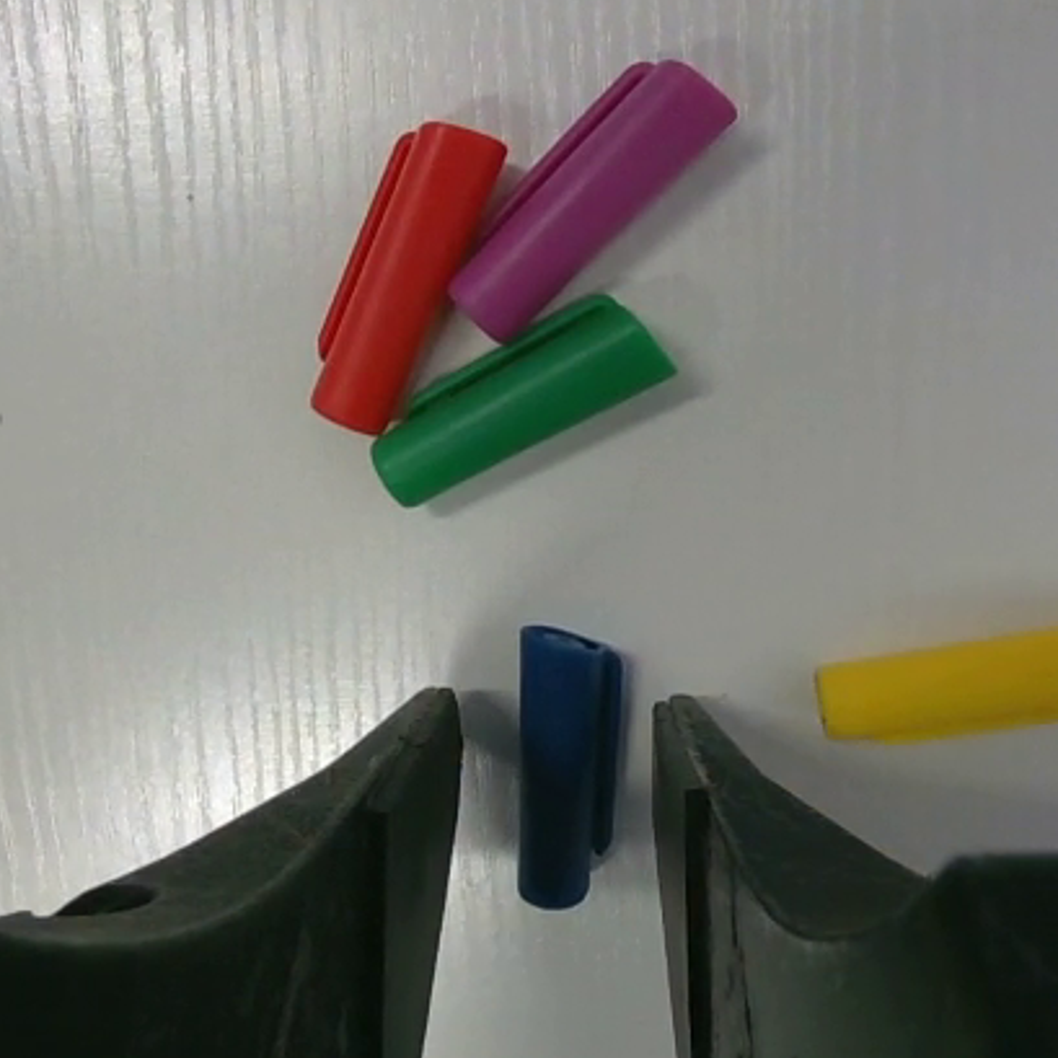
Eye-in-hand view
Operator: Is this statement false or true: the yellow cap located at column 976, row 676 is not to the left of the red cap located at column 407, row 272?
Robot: True
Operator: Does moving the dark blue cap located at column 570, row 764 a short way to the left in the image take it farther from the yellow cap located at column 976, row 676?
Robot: Yes
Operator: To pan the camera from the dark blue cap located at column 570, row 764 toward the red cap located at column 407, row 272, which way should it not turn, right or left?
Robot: Right
